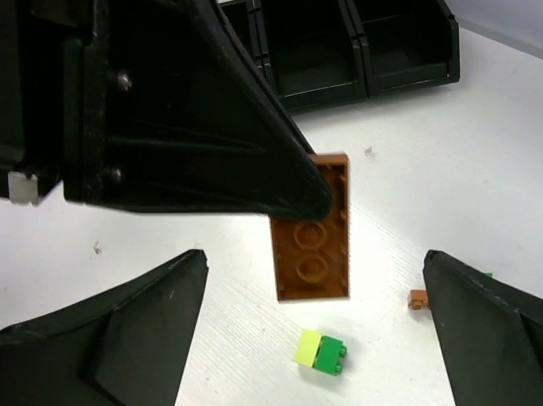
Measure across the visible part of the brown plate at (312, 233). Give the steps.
Real size: about 3.1 cm
Edge pixels: (271, 228), (349, 228)
Size in the image = 349 - 271 = 78 px
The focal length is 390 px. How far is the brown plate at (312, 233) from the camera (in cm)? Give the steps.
Depth = focal length * real size / size in the image = 390 * 3.1 / 78 = 15.5 cm
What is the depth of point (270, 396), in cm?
37.9
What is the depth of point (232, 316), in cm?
41.8
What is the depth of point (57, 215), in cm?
50.2
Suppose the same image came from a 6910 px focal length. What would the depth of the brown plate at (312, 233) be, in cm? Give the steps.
Depth = focal length * real size / size in the image = 6910 * 3.1 / 78 = 274.6 cm
